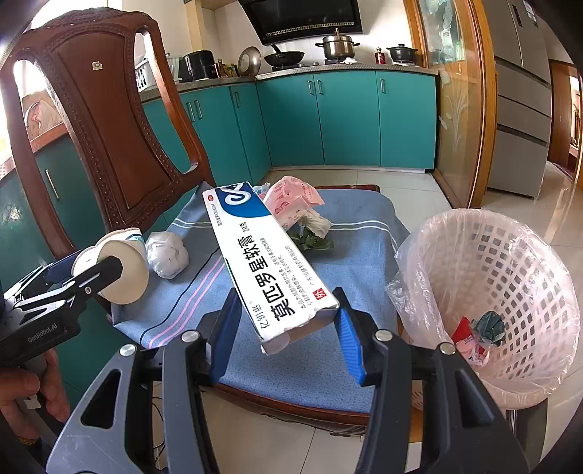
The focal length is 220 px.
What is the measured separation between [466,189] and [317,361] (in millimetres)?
1165

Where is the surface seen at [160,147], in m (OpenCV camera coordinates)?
(-0.266, -0.184, 0.384)

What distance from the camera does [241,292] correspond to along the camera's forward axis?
0.108 meters

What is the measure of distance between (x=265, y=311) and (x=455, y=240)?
29.6 centimetres

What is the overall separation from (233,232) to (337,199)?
30.1 centimetres

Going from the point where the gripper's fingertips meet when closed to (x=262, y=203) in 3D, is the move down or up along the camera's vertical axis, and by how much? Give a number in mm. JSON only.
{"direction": "up", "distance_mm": 60}

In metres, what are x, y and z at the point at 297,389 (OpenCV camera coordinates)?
(0.008, 0.135, 0.166)

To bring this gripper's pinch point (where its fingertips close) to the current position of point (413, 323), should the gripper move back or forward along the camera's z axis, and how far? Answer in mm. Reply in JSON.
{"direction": "forward", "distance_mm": 30}

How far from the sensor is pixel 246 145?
1.340 meters

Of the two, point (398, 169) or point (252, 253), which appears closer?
point (252, 253)

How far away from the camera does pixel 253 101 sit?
4.414 feet

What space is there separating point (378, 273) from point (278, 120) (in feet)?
5.004

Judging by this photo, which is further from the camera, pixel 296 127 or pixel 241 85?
pixel 296 127

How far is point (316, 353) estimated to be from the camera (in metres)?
0.196

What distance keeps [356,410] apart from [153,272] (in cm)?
36.5

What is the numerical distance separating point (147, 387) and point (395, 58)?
2.083m

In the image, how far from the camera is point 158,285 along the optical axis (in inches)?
12.35

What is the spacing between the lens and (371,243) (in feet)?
0.988

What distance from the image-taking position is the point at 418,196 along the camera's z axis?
120.1cm

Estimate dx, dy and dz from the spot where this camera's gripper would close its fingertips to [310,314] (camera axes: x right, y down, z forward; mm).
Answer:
(9, -1, -33)

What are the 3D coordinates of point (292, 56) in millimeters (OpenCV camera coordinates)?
(28, -1343, 1272)

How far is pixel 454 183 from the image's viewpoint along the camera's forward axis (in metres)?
1.026

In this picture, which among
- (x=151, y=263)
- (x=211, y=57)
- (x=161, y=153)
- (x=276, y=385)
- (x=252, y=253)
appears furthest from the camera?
(x=211, y=57)

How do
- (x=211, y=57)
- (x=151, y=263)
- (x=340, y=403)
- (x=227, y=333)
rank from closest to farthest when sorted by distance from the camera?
(x=227, y=333)
(x=340, y=403)
(x=151, y=263)
(x=211, y=57)

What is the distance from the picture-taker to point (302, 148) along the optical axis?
1.578m

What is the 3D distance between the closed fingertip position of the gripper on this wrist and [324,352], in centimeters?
10.5

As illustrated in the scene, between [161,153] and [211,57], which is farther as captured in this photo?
[211,57]
